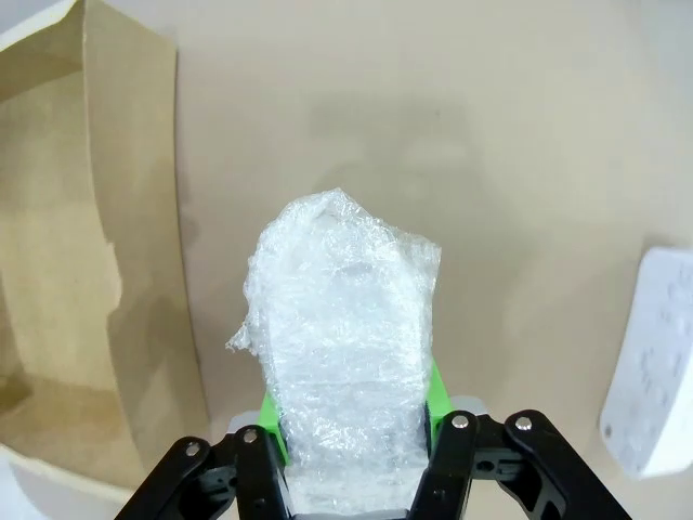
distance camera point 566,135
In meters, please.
0.19 meters
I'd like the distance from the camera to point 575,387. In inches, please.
9 inches
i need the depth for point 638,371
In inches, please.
7 inches
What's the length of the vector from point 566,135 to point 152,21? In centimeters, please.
25 centimeters
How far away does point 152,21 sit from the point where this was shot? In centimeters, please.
18 centimeters
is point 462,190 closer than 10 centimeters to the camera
Nope
